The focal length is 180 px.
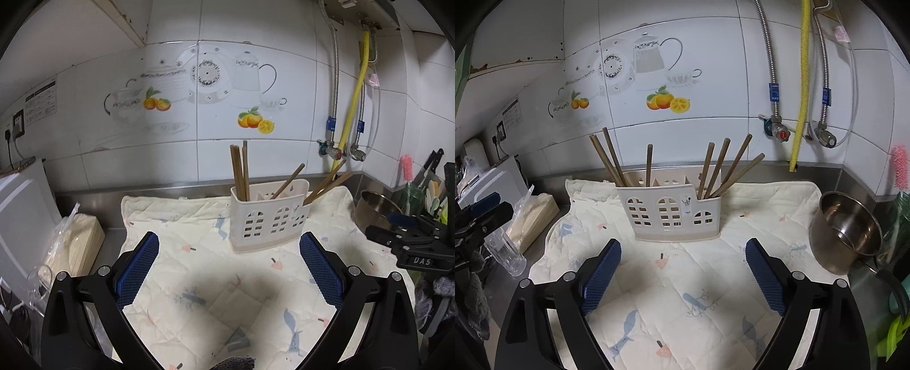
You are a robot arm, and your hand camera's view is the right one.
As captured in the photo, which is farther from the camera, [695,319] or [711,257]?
[711,257]

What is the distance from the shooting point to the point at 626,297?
263 mm

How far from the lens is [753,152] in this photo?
39.8 cm

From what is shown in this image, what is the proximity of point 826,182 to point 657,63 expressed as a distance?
1.765ft

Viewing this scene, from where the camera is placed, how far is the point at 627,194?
12.25 inches

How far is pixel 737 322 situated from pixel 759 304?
0.049m

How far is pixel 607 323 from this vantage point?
21.8cm

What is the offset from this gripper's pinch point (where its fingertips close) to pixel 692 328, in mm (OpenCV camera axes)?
(15, 170, 79)

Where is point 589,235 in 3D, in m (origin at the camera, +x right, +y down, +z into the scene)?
(-0.238, 0.109, 0.398)

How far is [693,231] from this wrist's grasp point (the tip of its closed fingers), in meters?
0.227

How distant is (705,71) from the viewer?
0.307 metres

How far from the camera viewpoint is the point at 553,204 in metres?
0.497

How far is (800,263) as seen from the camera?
0.268m

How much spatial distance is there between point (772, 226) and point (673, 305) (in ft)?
0.909

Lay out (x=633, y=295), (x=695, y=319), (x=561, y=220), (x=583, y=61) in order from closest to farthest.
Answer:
(x=695, y=319)
(x=633, y=295)
(x=583, y=61)
(x=561, y=220)

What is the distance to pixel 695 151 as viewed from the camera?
16.48 inches

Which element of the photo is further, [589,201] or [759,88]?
[589,201]

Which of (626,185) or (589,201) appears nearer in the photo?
(626,185)

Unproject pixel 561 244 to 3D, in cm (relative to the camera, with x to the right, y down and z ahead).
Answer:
(-32.3, 13.5, 37.6)

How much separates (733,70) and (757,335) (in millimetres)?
491

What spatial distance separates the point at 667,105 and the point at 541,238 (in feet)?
1.776

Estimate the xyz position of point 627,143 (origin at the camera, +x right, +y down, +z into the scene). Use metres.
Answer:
(-0.140, -0.130, 0.428)

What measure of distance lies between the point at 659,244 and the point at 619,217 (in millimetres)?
157

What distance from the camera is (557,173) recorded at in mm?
514

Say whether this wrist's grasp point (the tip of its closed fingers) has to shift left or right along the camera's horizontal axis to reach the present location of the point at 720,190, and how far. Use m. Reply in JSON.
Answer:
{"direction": "right", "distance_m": 0.065}

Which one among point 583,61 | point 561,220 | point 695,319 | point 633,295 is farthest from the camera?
point 561,220

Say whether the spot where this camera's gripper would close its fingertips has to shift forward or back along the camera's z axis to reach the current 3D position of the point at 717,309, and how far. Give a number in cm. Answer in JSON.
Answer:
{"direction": "forward", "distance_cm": 10.3}
